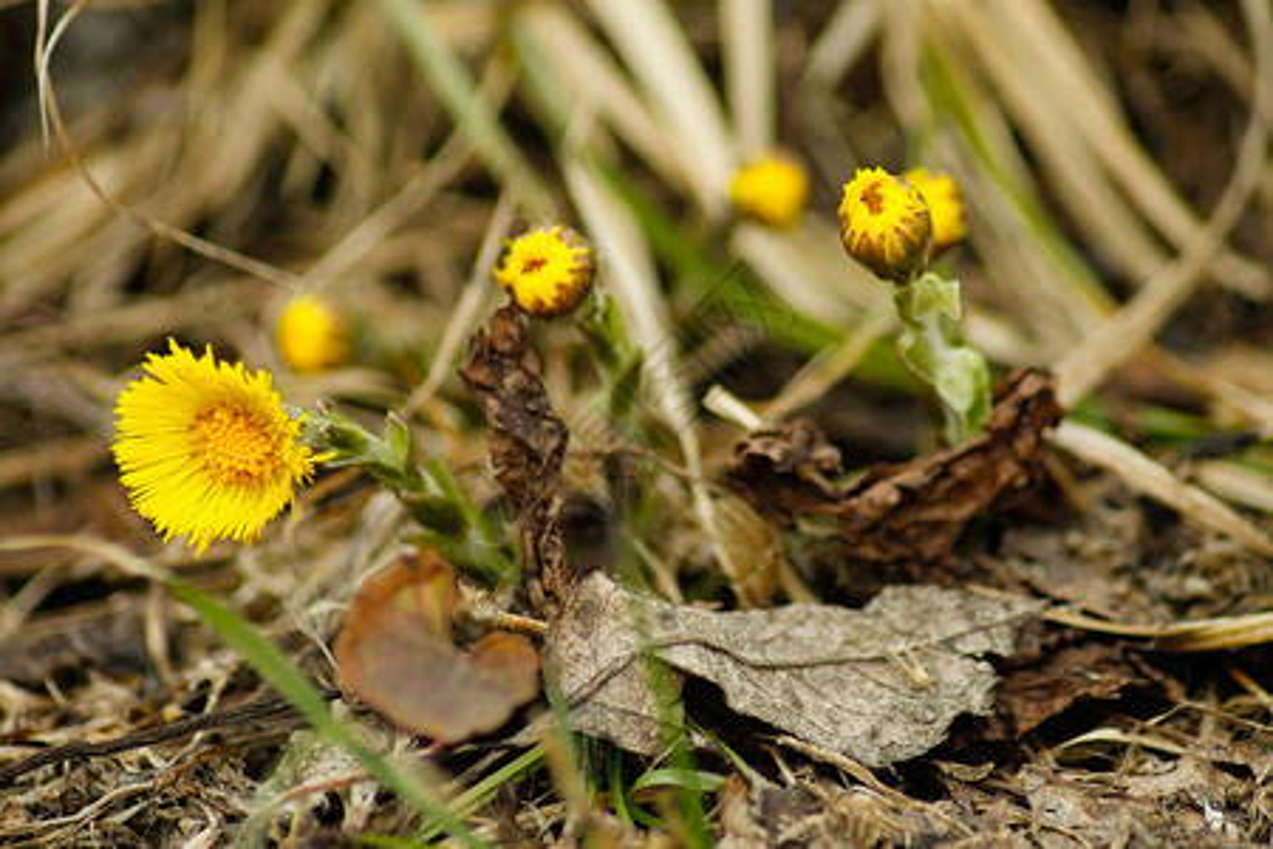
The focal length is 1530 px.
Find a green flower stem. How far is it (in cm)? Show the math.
Location: (414, 488)
Opposite edges: (318, 411), (516, 573)
Apparent size = √((516 − 318)² + (573 − 411)²) = 256 px
Actual size ≈ 3.4 cm
Distance from the camera = focal length × actual size ÷ apparent size = 1530 × 3.4 ÷ 256 = 20.3 cm
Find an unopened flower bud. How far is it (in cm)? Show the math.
Location: (886, 224)
Opposite edges: (861, 171), (909, 278)
Apparent size = √((909 − 861)² + (278 − 171)²) = 117 px
Actual size ≈ 1.5 cm
Distance from the camera = focal length × actual size ÷ apparent size = 1530 × 1.5 ÷ 117 = 19.6 cm
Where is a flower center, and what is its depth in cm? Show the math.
Location: (236, 445)
Opposite edges: (196, 420), (275, 471)
Apparent size = √((275 − 196)² + (471 − 420)²) = 94 px
Actual size ≈ 1.2 cm
Distance from the camera = focal length × actual size ÷ apparent size = 1530 × 1.2 ÷ 94 = 19.5 cm
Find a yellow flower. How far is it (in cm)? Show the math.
Location: (207, 448)
Opposite edges: (142, 380), (272, 516)
Apparent size = √((272 − 142)² + (516 − 380)²) = 188 px
Actual size ≈ 2.4 cm
Distance from the camera = focal length × actual size ÷ apparent size = 1530 × 2.4 ÷ 188 = 19.5 cm
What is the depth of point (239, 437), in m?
0.195
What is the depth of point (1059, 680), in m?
0.197
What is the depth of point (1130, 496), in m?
0.233
